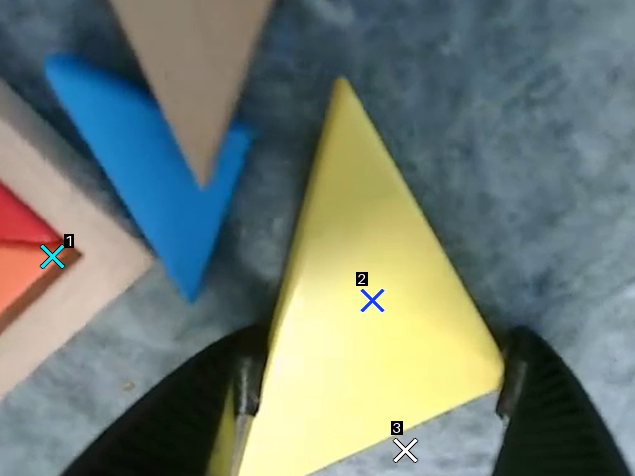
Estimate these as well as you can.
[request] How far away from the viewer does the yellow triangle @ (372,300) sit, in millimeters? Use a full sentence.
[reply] The camera is separated from the yellow triangle @ (372,300) by 98 millimetres.
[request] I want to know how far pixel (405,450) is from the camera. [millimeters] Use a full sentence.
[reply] From the lens, pixel (405,450) is about 124 millimetres away.
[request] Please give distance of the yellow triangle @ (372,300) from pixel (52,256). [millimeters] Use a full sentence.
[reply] A straight line from the yellow triangle @ (372,300) to pixel (52,256) would be 56 millimetres long.
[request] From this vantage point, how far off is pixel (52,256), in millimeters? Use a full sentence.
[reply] The z-distance from the camera to pixel (52,256) is 97 millimetres.
